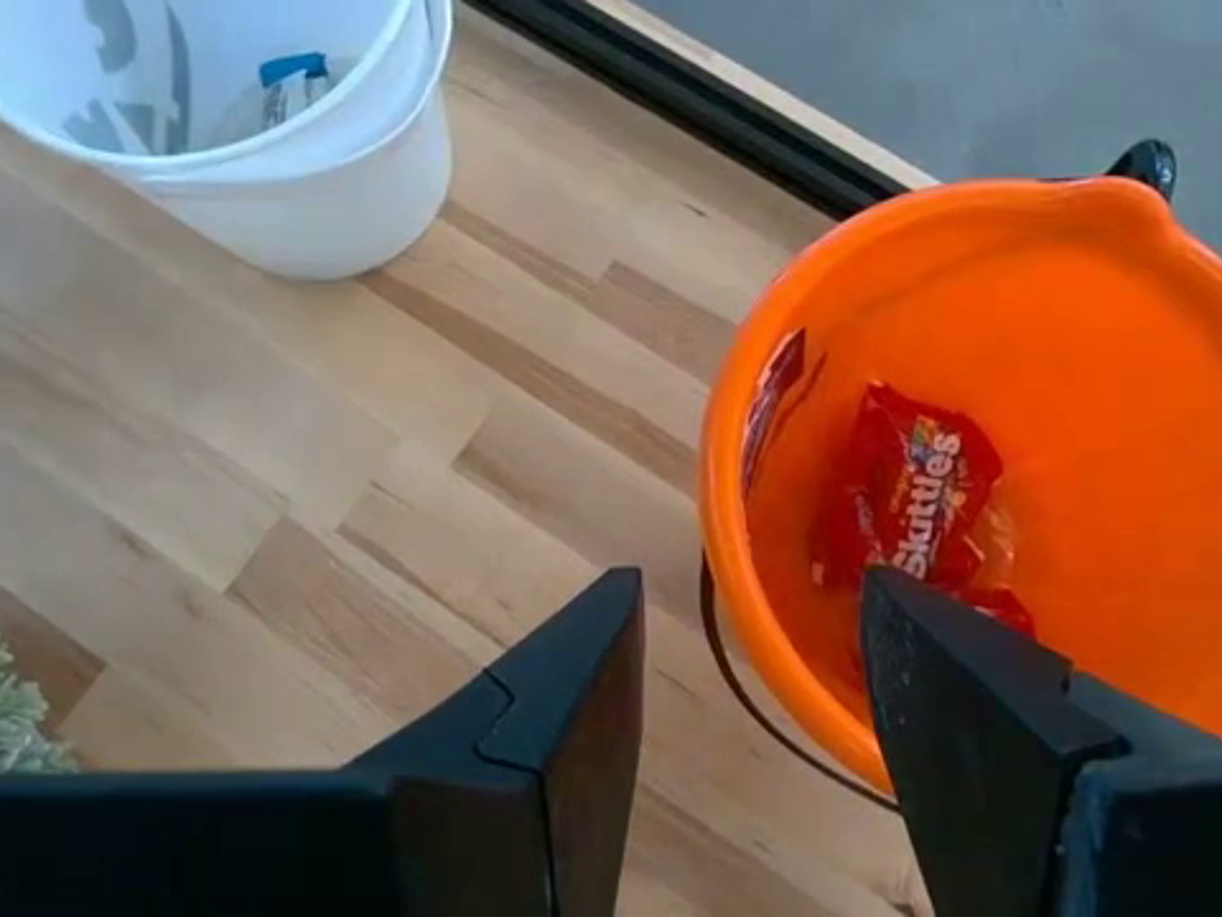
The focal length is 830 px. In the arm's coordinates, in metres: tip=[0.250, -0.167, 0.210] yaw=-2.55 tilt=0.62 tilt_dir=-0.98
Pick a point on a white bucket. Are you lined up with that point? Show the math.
White bucket: at (113, 77)
Where the gripper would land if lowered straight down: (731, 633)
Error right in the image ≈ -0.231 m
Error up in the image ≈ 0.209 m
Image right, in the arm's axes = (cos(yaw), sin(yaw)) = (cos(-2.55), sin(-2.55)) = (-0.830, -0.558)
Image up, in the arm's axes = (-sin(yaw), cos(yaw)) = (0.558, -0.830)
Move = error right × image right + error up × image up = -0.231 × (-0.830, -0.558) + 0.209 × (0.558, -0.830) = (0.308, -0.045) m
New position = tip + move = (0.250, -0.167) + (0.308, -0.045) = (0.558, -0.212) m
Distance to move = √(0.308² + (-0.045)²) = 0.311 m
Lined up (within 0.02 m)? 0.311 ≥ 0.02, so no
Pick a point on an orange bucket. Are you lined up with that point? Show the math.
Orange bucket: at (1022, 296)
Where the gripper would land if lowered straight down: (731, 633)
Error right in the image ≈ 0.092 m
Error up in the image ≈ 0.102 m
Image right, in the arm's axes = (cos(yaw), sin(yaw)) = (cos(-2.55), sin(-2.55)) = (-0.830, -0.558)
Image up, in the arm's axes = (-sin(yaw), cos(yaw)) = (0.558, -0.830)
Move = error right × image right + error up × image up = 0.092 × (-0.830, -0.558) + 0.102 × (0.558, -0.830) = (-0.019, -0.136) m
New position = tip + move = (0.250, -0.167) + (-0.019, -0.136) = (0.231, -0.303) m
Distance to move = √((-0.019)² + (-0.136)²) = 0.137 m
Lined up (within 0.02 m)? 0.137 ≥ 0.02, so no
